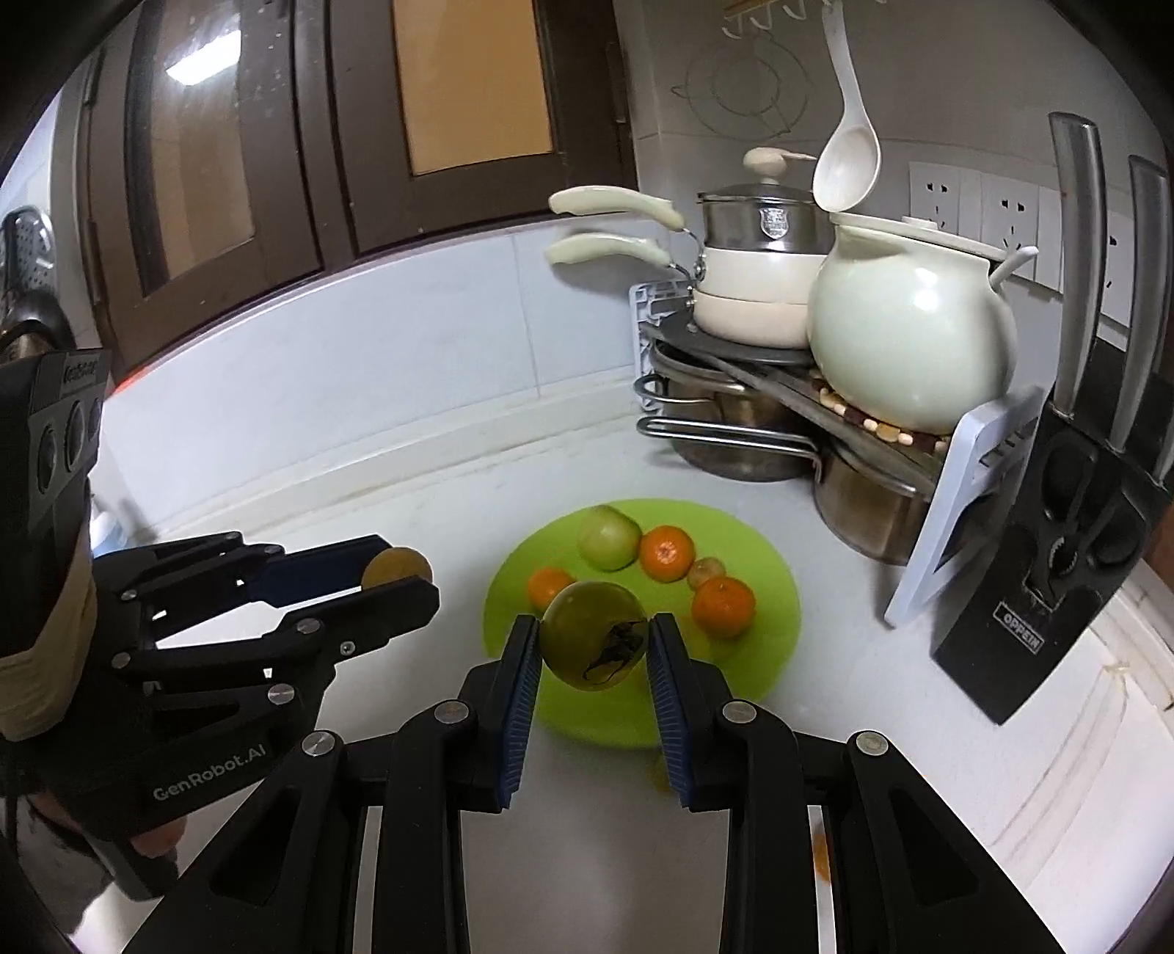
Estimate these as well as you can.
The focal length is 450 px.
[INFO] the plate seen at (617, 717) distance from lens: 24 centimeters
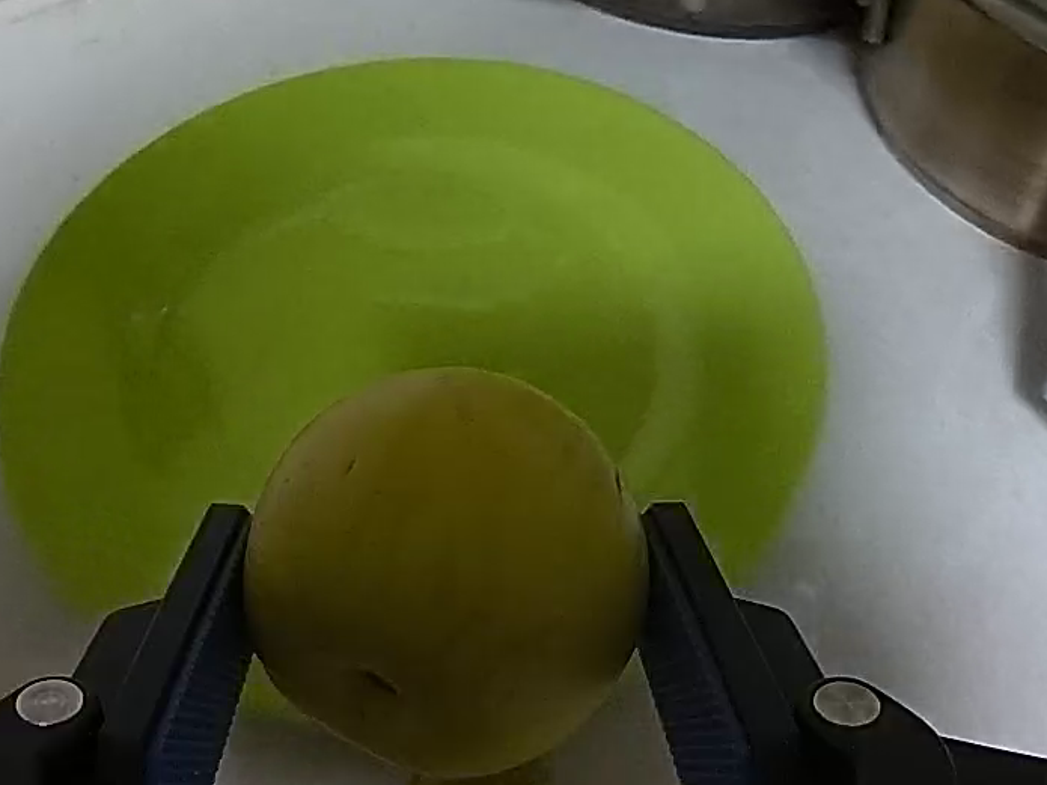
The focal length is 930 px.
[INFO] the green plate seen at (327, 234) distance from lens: 28 centimeters
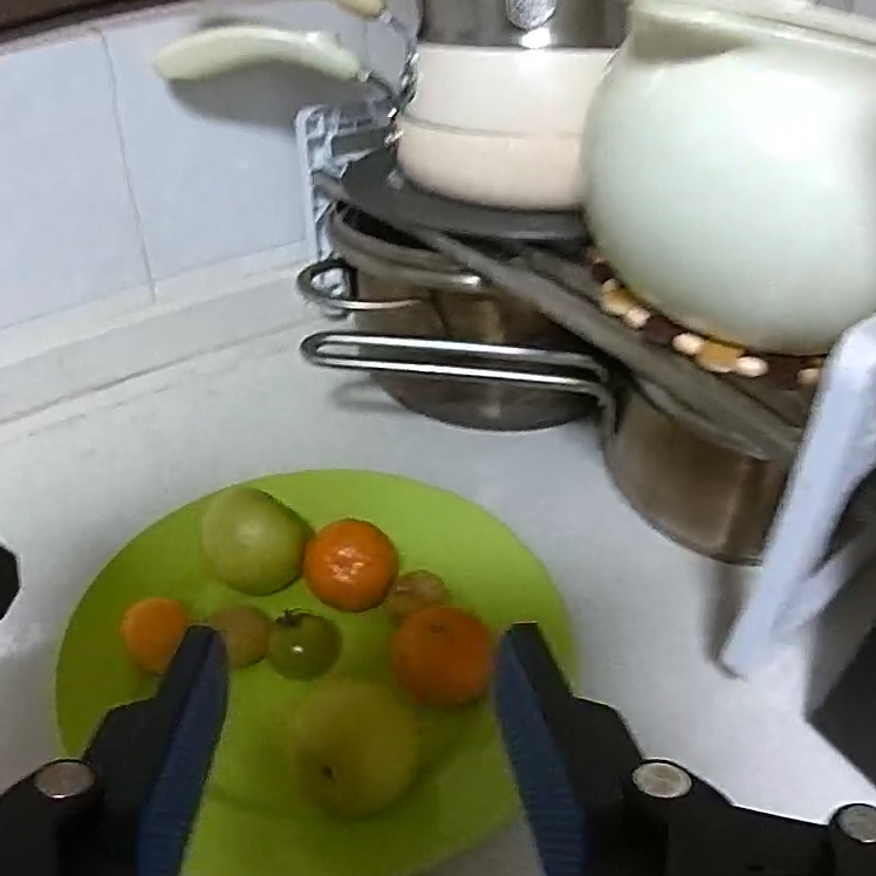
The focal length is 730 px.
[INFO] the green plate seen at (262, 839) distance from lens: 23 centimeters
